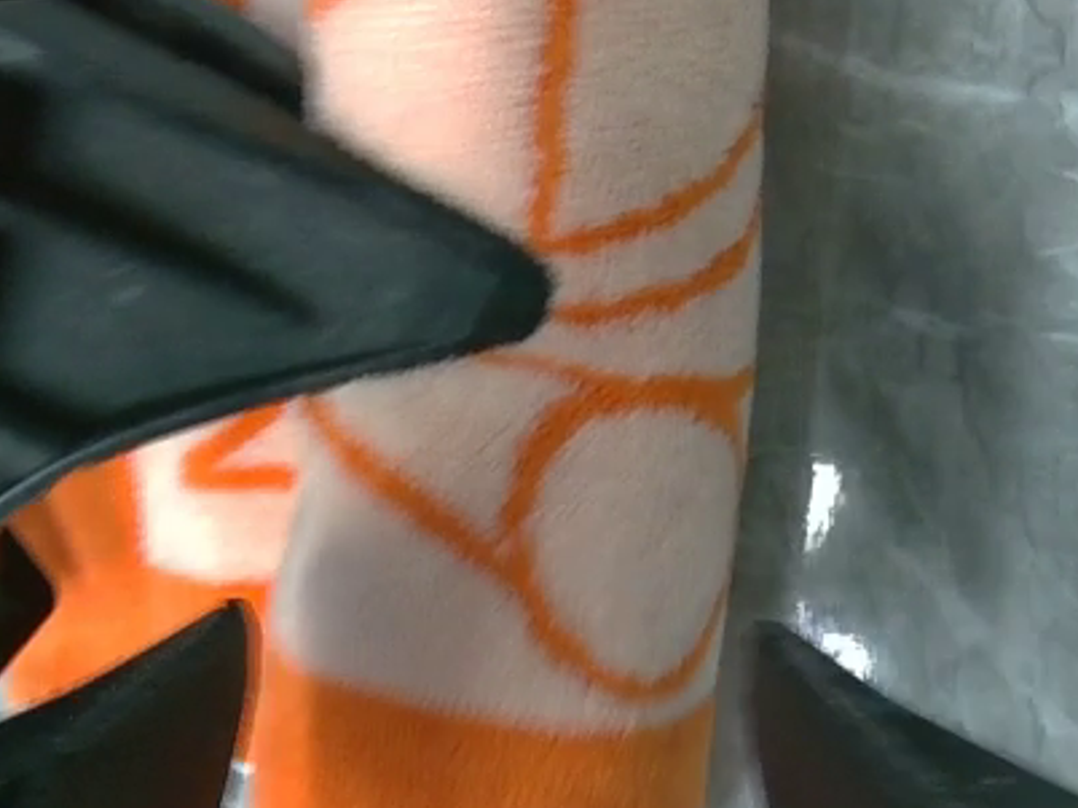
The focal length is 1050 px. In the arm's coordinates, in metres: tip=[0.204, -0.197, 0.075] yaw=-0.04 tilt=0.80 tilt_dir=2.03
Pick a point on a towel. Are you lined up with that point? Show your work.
Towel: at (481, 546)
Going straight down, the gripper lands at: (507, 631)
Offset right in the image ≈ -0.005 m
Offset up in the image ≈ 0.012 m
Image right, in the arm's axes = (cos(yaw), sin(yaw)) = (cos(-0.04), sin(-0.04)) = (0.999, -0.040)
Image up, in the arm's axes = (-sin(yaw), cos(yaw)) = (0.040, 0.999)
Move = offset right × image right + offset up × image up = -0.005 × (0.999, -0.040) + 0.012 × (0.040, 0.999) = (-0.005, 0.012) m
Target = tip + move = (0.204, -0.197) + (-0.005, 0.012) = (0.199, -0.185) m
Length of the move = √((-0.005)² + 0.012²) = 0.013 m
Lined up (within 0.02 m)? 0.013 < 0.02, so yes
